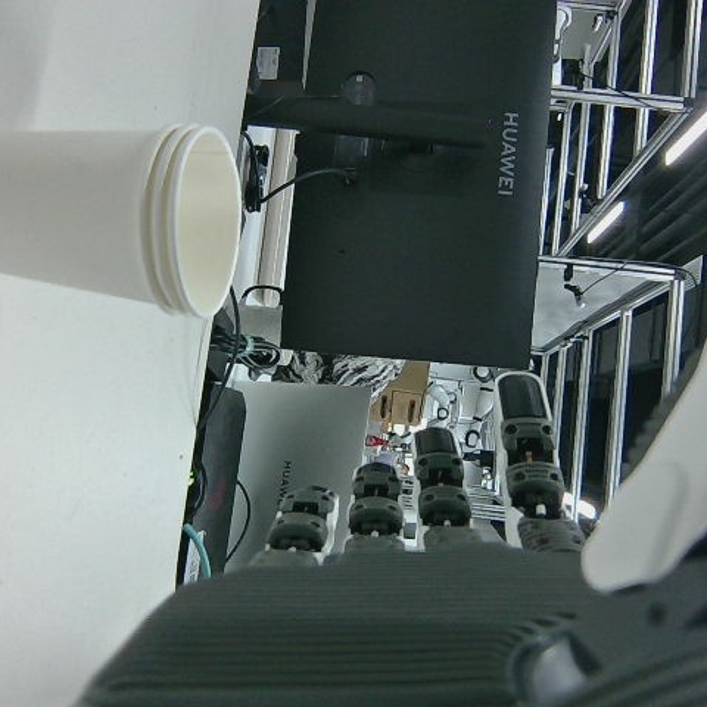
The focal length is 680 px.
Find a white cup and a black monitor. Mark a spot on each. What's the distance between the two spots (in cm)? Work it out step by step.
White cup: at (124, 214), depth ≈ 23.8 cm
Black monitor: at (413, 257), depth ≈ 84.8 cm
Offset in the image plane ≈ 15.0 cm
Depth offset = 84.8 − 23.8 = 61.0 cm
Total distance = √(offset in the image plane² + depth offset²) = √(15.0² + 61.0²) = 62.8 cm
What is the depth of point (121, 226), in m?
0.240
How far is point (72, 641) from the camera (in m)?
0.447
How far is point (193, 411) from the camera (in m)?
0.639
